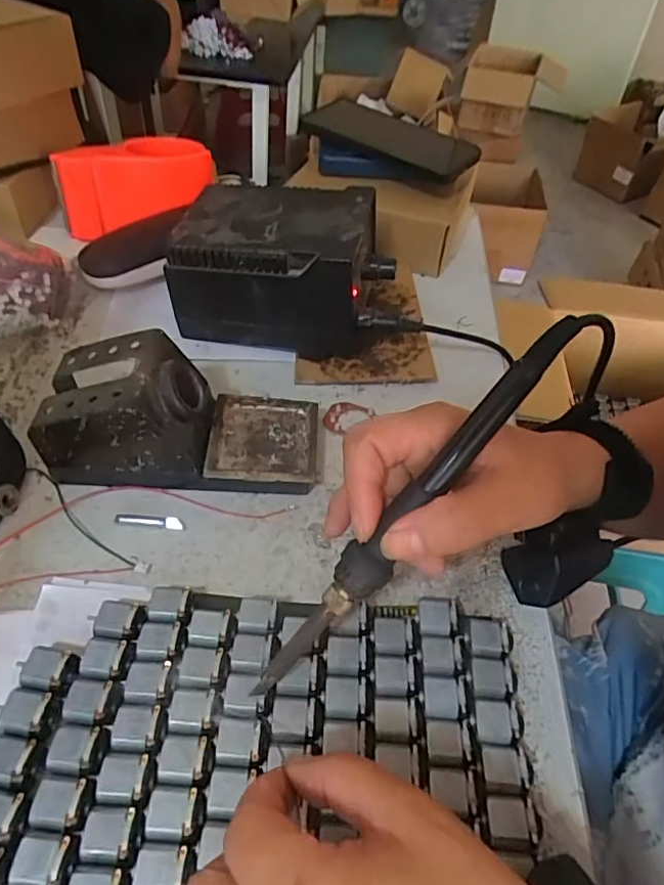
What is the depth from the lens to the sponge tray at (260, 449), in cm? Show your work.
Edges: (208, 444), (318, 444)
Actual size across the view ≈ 7.3 cm
Apparent size = 318 - 208 = 110 px
Focal length ≈ 570 px
Distance from the camera = focal length · actual size / apparent size = 570 · 7.3 / 110 = 37.8 cm
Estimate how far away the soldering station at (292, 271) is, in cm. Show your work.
Edges: (164, 271), (394, 271)
Actual size across the view ≈ 18.1 cm
Apparent size = 394 - 164 = 230 px
Distance from the camera = focal length · actual size / apparent size = 570 · 18.1 / 230 = 44.9 cm
